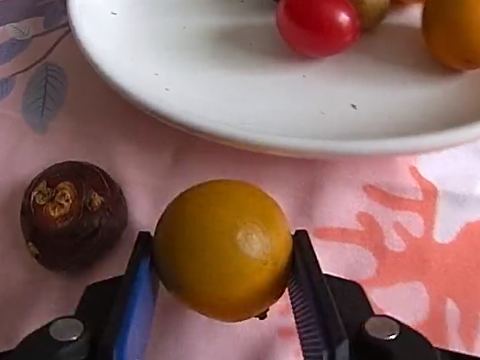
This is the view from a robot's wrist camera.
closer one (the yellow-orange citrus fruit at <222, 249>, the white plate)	The yellow-orange citrus fruit.
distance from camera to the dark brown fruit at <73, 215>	14.5 centimeters.
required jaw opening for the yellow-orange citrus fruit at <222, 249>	3.4 centimeters.
